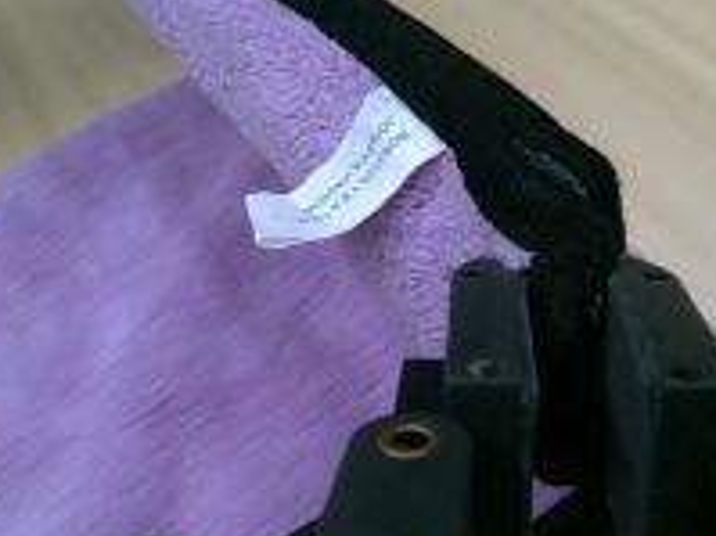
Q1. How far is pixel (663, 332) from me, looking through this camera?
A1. around 3.0 inches

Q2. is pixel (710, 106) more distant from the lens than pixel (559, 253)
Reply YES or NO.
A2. YES

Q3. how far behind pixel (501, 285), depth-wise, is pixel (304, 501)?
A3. around 2.9 inches

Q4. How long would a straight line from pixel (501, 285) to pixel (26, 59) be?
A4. around 11.5 inches

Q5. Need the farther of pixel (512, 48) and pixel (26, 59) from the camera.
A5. pixel (26, 59)

